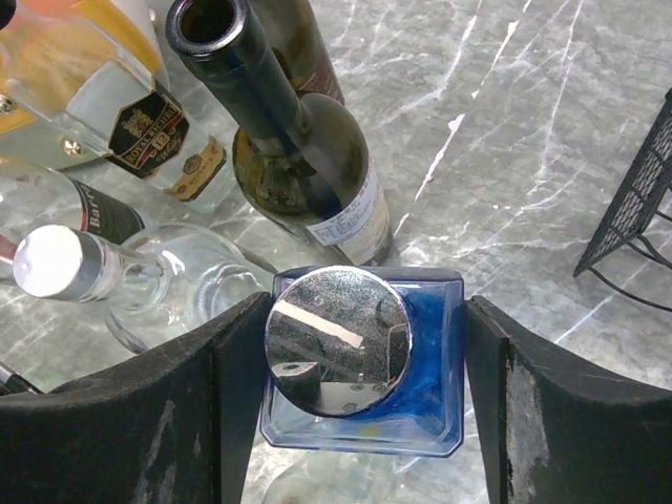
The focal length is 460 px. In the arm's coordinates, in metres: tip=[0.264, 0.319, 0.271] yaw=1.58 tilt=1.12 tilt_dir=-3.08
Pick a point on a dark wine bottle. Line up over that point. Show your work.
Dark wine bottle: at (301, 63)
Going straight down, the gripper lands at: (368, 307)
Offset right in the picture ≈ -0.056 m
Offset up in the picture ≈ 0.162 m
Picture right, in the arm's axes = (cos(yaw), sin(yaw)) = (cos(1.58), sin(1.58)) = (-0.009, 1.000)
Picture up, in the arm's axes = (-sin(yaw), cos(yaw)) = (-1.000, -0.009)
Move = offset right * picture right + offset up * picture up = -0.056 * (-0.009, 1.000) + 0.162 * (-1.000, -0.009) = (-0.161, -0.057) m
Goal = tip + move = (0.264, 0.319) + (-0.161, -0.057) = (0.103, 0.262) m
Length of the move = sqrt((-0.161)^2 + (-0.057)^2) = 0.171 m
Lined up before moving (within 0.02 m)? 0.171 >= 0.02, so no
